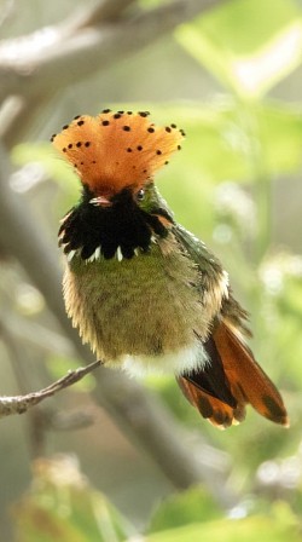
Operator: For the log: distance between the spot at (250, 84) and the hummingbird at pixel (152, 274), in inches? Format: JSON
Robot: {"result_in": 6.9}
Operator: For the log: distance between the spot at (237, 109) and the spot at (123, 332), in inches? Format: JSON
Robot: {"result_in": 6.4}
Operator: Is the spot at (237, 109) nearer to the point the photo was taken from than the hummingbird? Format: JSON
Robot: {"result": false}
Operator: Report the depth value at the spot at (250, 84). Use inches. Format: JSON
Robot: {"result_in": 20.9}
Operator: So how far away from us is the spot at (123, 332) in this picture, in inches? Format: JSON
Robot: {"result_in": 14.3}
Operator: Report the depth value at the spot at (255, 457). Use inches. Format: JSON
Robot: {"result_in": 20.5}
